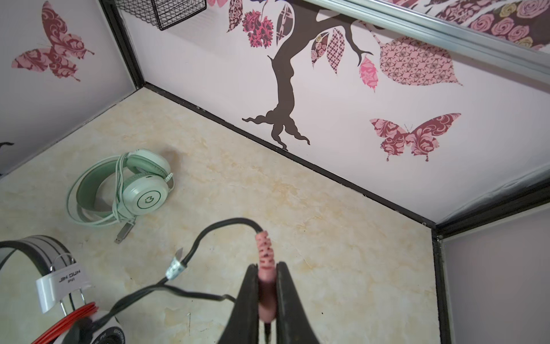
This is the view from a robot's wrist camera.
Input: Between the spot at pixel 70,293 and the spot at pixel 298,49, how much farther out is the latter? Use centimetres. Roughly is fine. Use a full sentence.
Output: Compared with the spot at pixel 70,293, the spot at pixel 298,49 is farther from the lens by 25 centimeters.
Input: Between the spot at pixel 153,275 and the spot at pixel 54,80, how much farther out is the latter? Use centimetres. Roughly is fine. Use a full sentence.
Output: Compared with the spot at pixel 153,275, the spot at pixel 54,80 is farther from the lens by 13 centimeters.
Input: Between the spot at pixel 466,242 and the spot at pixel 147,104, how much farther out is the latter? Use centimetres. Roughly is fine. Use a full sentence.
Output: Compared with the spot at pixel 466,242, the spot at pixel 147,104 is farther from the lens by 15 centimeters.
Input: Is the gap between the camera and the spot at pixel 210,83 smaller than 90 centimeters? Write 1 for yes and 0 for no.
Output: 1
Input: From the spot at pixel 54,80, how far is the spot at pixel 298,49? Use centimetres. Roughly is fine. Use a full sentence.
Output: The distance from the spot at pixel 54,80 to the spot at pixel 298,49 is 70 centimeters.
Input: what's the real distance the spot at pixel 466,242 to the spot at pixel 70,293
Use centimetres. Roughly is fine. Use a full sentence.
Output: distance from the spot at pixel 466,242 to the spot at pixel 70,293 is roughly 87 centimeters
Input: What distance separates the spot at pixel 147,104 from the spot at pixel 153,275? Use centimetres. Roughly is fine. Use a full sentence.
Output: The segment joining the spot at pixel 147,104 and the spot at pixel 153,275 has a length of 54 centimeters.
